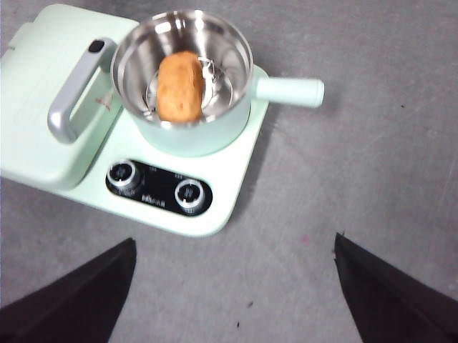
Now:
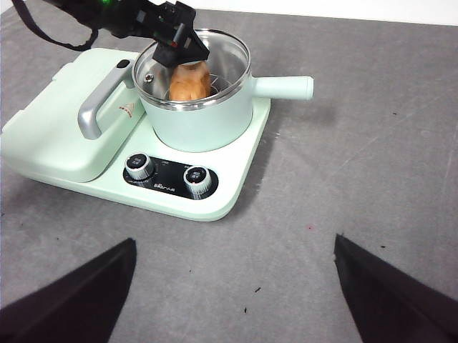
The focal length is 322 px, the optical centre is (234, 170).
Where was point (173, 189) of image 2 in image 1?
[163, 203]
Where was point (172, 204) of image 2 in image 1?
[162, 221]
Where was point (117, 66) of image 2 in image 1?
[89, 50]
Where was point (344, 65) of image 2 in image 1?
[354, 35]
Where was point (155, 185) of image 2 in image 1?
[143, 197]
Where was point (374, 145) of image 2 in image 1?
[377, 145]
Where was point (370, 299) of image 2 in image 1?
on the gripper
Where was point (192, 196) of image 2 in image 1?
[185, 213]
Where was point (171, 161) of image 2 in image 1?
[159, 169]
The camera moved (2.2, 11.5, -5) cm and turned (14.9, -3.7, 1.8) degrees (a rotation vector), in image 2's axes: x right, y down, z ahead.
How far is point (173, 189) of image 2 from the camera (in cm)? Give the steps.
In image 1: (163, 203)
Lens distortion: small
Corrected for the turn = (163, 203) rotated by (-14.9, 3.7, -1.8) degrees = (183, 293)
Disparity in y = 293 - 189 = 104 px
Pixels from centre = 293 - 170 = 123 px
Depth = (focal length * move down - pixels from centre * move ahead) / disparity = (322 * 11.5 - 123 * (-5)) / 104 = (3703 - (-615)) / 104 = 4318 / 104 = 41.5 cm
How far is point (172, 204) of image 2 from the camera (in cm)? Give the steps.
In image 1: (162, 221)
Lens distortion: small
Corrected for the turn = (162, 221) rotated by (-14.9, 3.7, -1.8) degrees = (182, 314)
Disparity in y = 314 - 204 = 110 px
Pixels from centre = 314 - 170 = 144 px
Depth = (focal length * move down - pixels from centre * move ahead) / disparity = (322 * 11.5 - 144 * (-5)) / 110 = (3703 - (-720)) / 110 = 4423 / 110 = 40.2 cm
